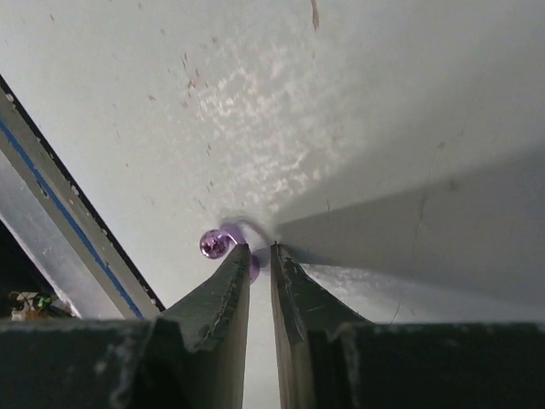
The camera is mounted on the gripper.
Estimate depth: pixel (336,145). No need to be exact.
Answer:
~10 cm.
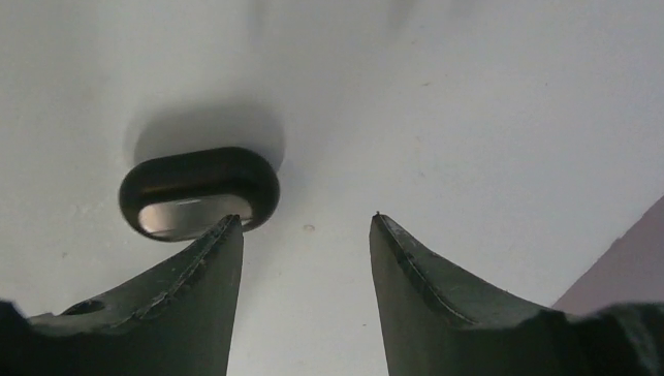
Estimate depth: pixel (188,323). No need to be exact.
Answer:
~8 cm.
